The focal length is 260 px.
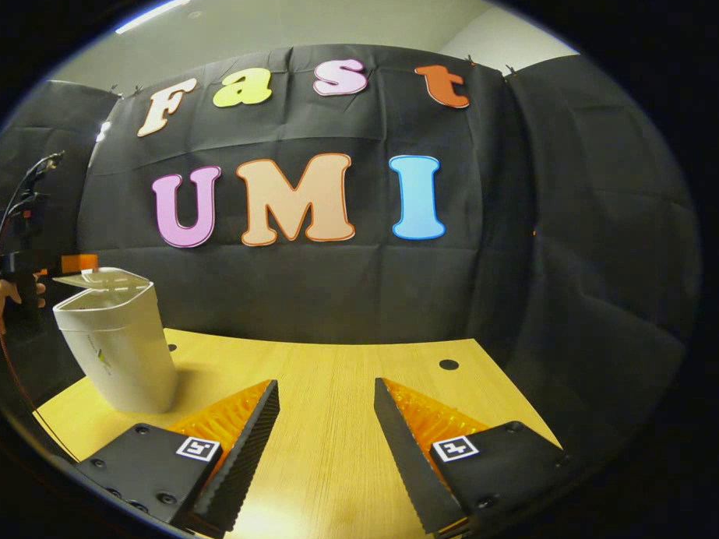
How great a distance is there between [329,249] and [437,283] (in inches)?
13.93

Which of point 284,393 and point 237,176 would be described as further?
point 237,176

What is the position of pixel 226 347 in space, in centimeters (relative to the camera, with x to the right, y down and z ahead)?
(-41.0, 27.2, 68.4)

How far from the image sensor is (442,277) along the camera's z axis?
784 mm

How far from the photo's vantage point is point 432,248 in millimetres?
768

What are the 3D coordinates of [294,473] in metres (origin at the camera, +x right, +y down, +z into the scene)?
(-0.088, 0.361, 0.268)

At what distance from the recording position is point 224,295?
748mm

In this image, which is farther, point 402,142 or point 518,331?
point 518,331

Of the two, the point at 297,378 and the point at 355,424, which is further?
the point at 297,378

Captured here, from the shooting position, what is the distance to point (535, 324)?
2.570 feet

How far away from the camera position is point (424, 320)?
0.802 meters

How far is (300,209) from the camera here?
0.729 meters

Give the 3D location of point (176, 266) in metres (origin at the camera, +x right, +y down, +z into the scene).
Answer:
(-0.617, -0.026, 0.714)

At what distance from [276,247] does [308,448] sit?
2.014 feet

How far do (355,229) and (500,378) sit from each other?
63.2 centimetres

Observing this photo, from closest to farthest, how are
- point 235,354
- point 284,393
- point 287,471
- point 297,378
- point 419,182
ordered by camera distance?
point 287,471 < point 284,393 < point 297,378 < point 235,354 < point 419,182

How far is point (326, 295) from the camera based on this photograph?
77.1 cm

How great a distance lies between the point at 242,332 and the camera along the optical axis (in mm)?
773

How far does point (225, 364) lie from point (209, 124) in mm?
928

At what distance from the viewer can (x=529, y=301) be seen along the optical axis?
2.713ft

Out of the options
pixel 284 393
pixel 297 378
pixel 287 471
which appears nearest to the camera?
pixel 287 471

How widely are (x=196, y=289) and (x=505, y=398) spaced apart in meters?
0.984

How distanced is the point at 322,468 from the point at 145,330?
0.421m
